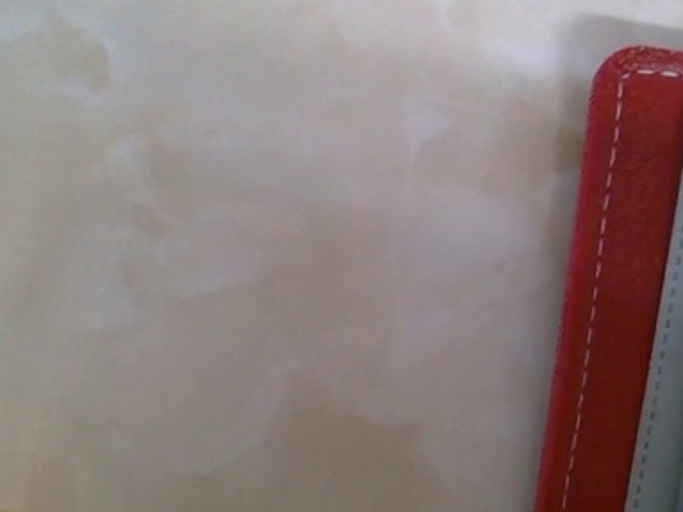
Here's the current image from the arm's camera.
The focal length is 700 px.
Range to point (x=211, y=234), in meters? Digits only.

0.102

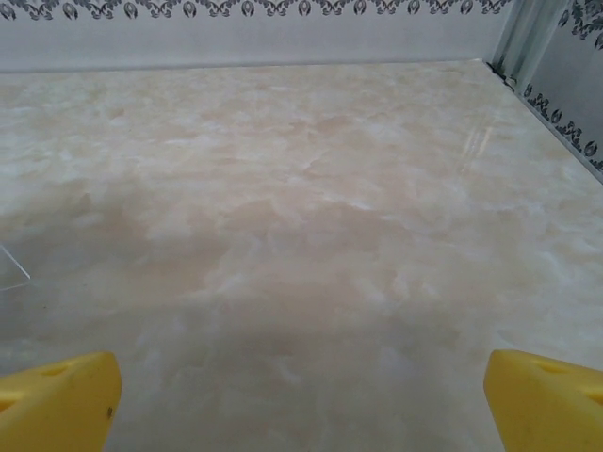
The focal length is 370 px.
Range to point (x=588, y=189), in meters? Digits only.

0.266

